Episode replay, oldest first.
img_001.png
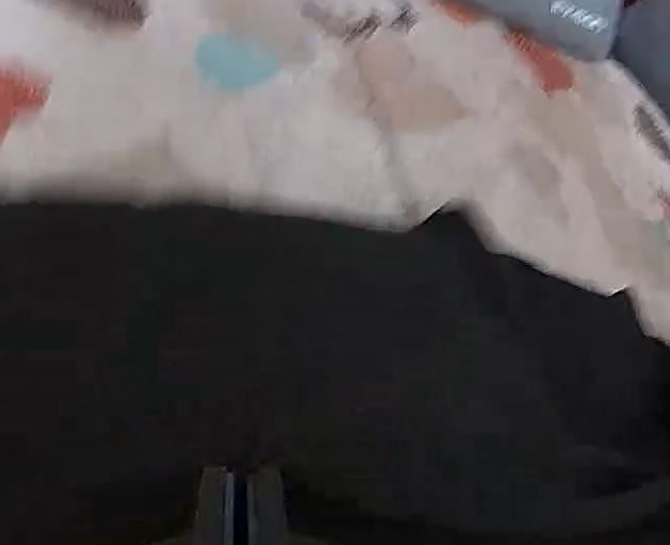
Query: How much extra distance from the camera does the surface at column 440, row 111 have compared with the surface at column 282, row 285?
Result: It's 6.8 inches deeper.
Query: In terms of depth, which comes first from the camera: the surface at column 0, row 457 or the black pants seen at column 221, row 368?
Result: Looks like the surface at column 0, row 457.
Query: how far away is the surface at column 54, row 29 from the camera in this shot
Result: 12.5 inches.
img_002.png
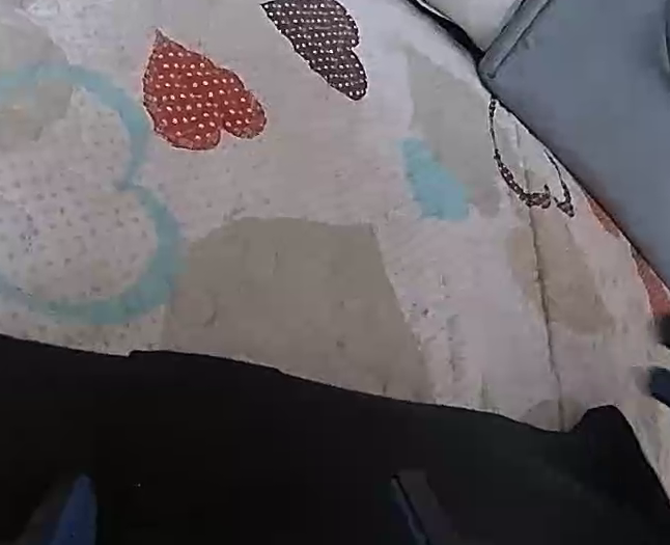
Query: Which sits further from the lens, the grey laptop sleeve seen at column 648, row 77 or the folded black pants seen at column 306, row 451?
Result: It would be the grey laptop sleeve.
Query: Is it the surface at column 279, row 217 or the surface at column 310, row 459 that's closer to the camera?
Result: The surface at column 310, row 459 is in front.
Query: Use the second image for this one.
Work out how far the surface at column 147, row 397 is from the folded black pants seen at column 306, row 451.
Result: It's about 1.9 inches.
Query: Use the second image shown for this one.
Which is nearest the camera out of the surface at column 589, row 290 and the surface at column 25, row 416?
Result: It's the surface at column 25, row 416.
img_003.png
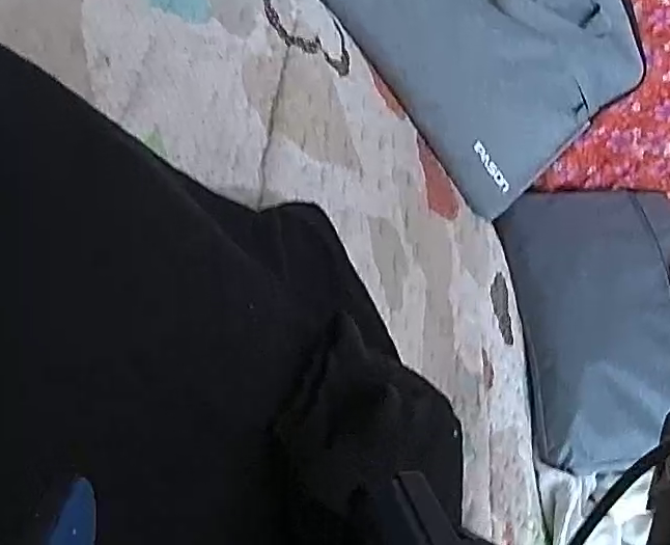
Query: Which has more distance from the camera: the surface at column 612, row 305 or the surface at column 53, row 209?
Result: The surface at column 612, row 305 is the farther one.
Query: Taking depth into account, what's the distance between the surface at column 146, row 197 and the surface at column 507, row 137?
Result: That's roughly 20.9 inches.
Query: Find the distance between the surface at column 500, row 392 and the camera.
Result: The surface at column 500, row 392 sits about 23.9 inches away.
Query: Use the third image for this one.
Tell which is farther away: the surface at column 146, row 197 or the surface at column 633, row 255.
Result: The surface at column 633, row 255 is further away.
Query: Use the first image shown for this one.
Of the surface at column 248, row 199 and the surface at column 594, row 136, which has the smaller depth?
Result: The surface at column 248, row 199 is closer.
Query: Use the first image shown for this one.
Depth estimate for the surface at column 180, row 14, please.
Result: Its depth is about 14.6 inches.
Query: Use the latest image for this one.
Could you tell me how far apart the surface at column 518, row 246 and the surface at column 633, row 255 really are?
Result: Around 6.1 inches.
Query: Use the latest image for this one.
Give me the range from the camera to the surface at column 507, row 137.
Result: Estimated at 25.6 inches.
